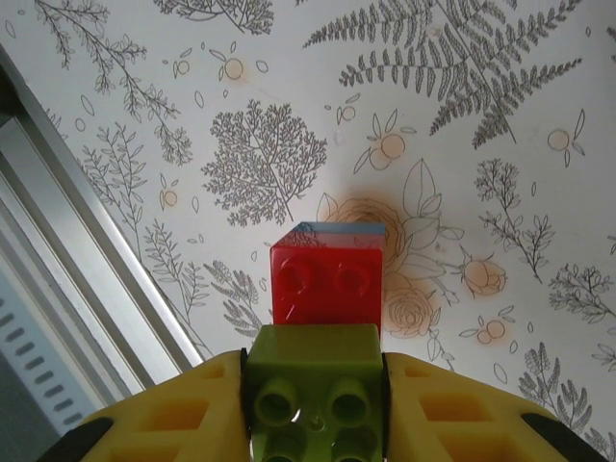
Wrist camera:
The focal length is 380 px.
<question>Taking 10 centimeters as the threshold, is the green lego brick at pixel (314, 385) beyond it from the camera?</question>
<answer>No.</answer>
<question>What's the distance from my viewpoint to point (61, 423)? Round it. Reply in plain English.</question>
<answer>Point (61, 423) is at a depth of 25 centimeters.</answer>
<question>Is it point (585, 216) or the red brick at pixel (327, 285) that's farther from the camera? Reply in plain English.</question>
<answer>Of point (585, 216) and the red brick at pixel (327, 285), the one with the larger depth is point (585, 216).</answer>
